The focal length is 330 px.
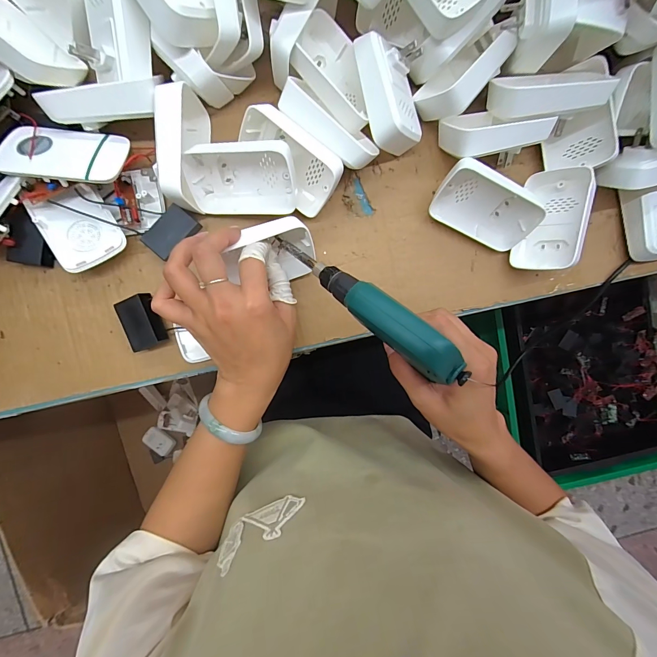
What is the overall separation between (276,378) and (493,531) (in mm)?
201

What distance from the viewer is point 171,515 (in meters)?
0.296

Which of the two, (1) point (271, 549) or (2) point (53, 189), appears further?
(2) point (53, 189)

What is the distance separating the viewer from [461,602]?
183 millimetres

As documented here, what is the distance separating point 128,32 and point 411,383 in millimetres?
355

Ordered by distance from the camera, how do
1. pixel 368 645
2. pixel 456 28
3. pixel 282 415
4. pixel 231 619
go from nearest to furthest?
pixel 368 645 → pixel 231 619 → pixel 456 28 → pixel 282 415

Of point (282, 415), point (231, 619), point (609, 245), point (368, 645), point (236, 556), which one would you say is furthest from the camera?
point (282, 415)

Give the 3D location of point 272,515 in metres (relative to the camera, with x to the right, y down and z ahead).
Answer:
(-0.039, 0.130, 0.233)

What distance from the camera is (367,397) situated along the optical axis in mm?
481

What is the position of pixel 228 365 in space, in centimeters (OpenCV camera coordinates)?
(-8.3, 3.1, 27.7)

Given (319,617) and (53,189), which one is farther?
(53,189)

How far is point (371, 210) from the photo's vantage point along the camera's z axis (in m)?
0.342

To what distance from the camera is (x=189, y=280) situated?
248mm

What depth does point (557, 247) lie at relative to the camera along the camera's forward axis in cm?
33.3

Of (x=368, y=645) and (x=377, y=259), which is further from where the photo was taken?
(x=377, y=259)

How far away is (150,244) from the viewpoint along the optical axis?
1.019 ft

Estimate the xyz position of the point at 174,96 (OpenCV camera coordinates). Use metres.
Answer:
(-0.123, -0.186, 0.268)

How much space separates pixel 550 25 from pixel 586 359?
28.58 inches

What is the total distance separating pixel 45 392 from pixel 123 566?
0.176 meters

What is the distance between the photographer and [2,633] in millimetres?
1051

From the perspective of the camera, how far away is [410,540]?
21.4cm

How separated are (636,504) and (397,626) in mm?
1602

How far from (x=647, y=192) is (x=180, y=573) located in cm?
55.3
